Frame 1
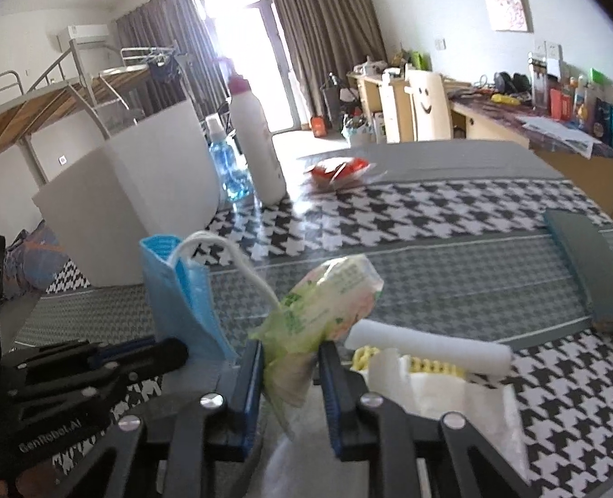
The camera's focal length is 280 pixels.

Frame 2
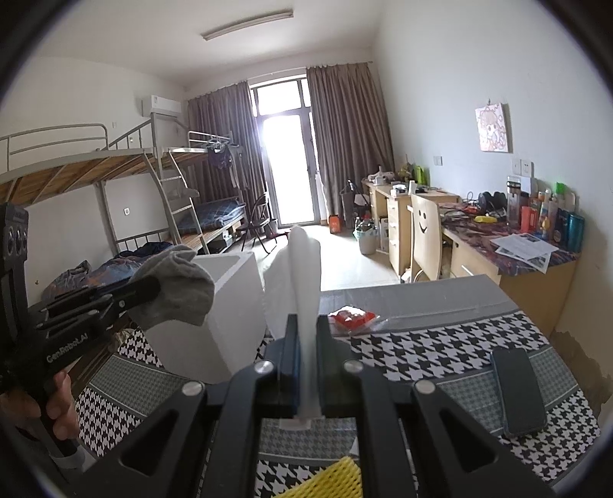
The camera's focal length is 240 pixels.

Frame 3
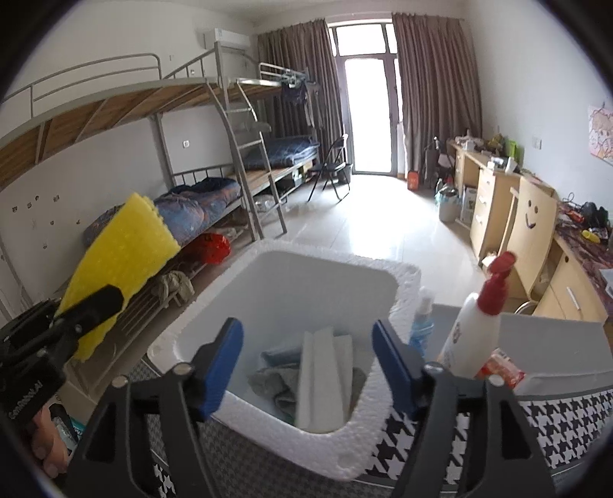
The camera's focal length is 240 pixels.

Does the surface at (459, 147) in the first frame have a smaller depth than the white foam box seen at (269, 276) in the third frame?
No
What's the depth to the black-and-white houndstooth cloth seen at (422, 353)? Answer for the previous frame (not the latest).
Approx. 0.329 m
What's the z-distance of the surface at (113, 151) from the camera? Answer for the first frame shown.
Approx. 0.182 m
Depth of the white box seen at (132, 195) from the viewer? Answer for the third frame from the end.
Approx. 0.208 m
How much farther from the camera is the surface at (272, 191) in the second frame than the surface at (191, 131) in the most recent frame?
1.579 m
